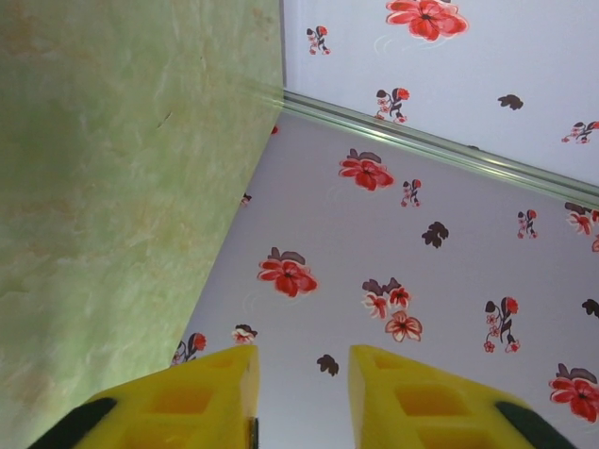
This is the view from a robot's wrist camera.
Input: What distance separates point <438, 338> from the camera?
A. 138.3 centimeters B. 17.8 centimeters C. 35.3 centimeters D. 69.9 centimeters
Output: D
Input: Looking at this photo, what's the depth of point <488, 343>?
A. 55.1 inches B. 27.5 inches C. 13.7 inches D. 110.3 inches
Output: B
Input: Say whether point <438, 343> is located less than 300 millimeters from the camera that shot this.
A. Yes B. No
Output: B
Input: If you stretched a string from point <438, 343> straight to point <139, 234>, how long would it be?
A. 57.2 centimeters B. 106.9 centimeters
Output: A
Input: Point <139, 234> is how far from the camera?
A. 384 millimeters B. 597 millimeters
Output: A
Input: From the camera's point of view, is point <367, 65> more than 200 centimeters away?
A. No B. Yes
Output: A
